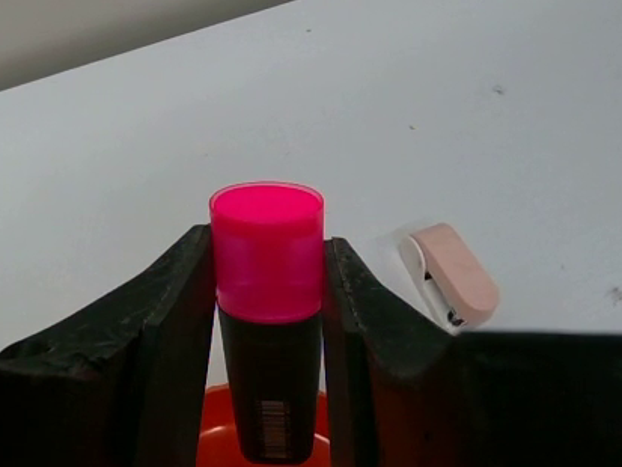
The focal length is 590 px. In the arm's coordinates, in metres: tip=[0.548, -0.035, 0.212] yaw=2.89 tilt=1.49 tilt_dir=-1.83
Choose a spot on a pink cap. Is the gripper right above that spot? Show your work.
Pink cap: pixel (265, 250)
Where the gripper would land: (268, 249)
Error right in the picture: about -0.001 m
Error up in the picture: about -0.008 m
Picture right, in the arm's axes = (cos(yaw), sin(yaw)) = (cos(2.89), sin(2.89)) = (-0.969, 0.249)
Picture up, in the arm's axes = (-sin(yaw), cos(yaw)) = (-0.249, -0.969)
Move = error right * picture right + error up * picture up = -0.001 * (-0.969, 0.249) + (-0.008) * (-0.249, -0.969) = (0.003, 0.008) m
Goal = tip + move = (0.548, -0.035) + (0.003, 0.008) = (0.551, -0.027) m
Length of the move = sqrt(0.003^2 + 0.008^2) = 0.009 m
Lined up (within 0.02 m)? 0.009 < 0.02, so yes
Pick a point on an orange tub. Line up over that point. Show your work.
Orange tub: pixel (214, 418)
Where the gripper would land: (268, 249)
Error right in the picture: about -0.014 m
Error up in the picture: about -0.022 m
Picture right, in the arm's axes = (cos(yaw), sin(yaw)) = (cos(2.89), sin(2.89)) = (-0.969, 0.249)
Picture up, in the arm's axes = (-sin(yaw), cos(yaw)) = (-0.249, -0.969)
Move = error right * picture right + error up * picture up = -0.014 * (-0.969, 0.249) + (-0.022) * (-0.249, -0.969) = (0.019, 0.018) m
Goal = tip + move = (0.548, -0.035) + (0.019, 0.018) = (0.567, -0.017) m
Length of the move = sqrt(0.019^2 + 0.018^2) = 0.026 m
Lined up before the move (within 0.02 m)? 0.026 >= 0.02, so no
